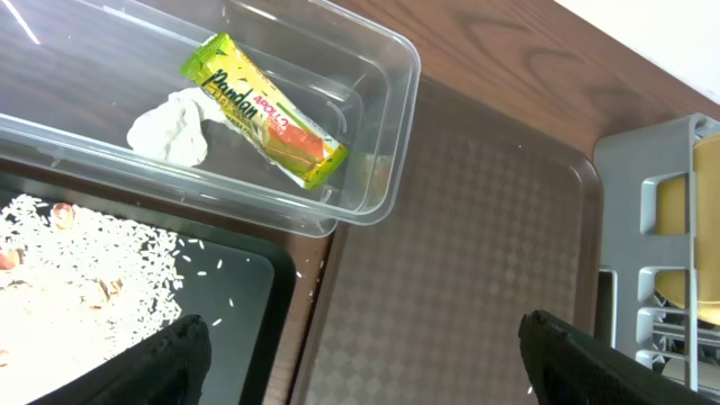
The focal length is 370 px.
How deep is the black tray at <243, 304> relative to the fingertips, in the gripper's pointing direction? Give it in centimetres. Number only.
14.8
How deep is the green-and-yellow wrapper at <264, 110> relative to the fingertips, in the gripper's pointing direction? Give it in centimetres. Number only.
22.0
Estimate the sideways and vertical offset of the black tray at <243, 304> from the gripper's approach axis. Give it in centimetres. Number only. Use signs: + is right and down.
[-9.2, 12.2]
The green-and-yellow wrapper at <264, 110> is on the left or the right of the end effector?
left
